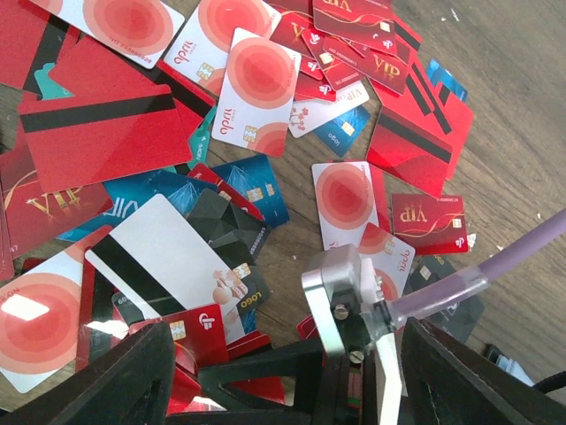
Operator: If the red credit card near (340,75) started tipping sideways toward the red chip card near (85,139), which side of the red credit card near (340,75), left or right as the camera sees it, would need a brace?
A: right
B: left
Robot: B: left
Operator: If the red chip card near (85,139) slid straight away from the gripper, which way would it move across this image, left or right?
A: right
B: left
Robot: B: left
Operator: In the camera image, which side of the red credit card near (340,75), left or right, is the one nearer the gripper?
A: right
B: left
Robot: B: left
